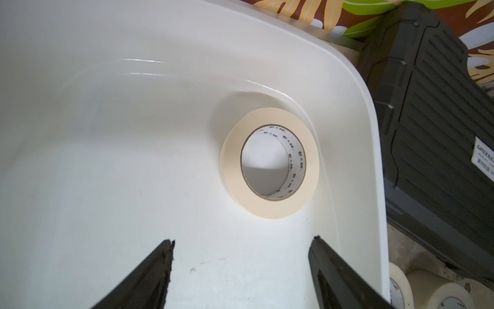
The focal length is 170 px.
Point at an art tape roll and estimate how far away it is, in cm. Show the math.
Pixel: (273, 122)
Edges: (233, 128), (309, 199)
Apparent span = √((309 - 233)² + (199 - 128)²) = 104 px
Actual span ≈ 11.6 cm
Distance = focal length × actual span / apparent span = 170 × 11.6 / 104 = 19.0 cm
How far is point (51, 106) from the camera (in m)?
0.160
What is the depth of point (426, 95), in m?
0.221
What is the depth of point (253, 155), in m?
0.226
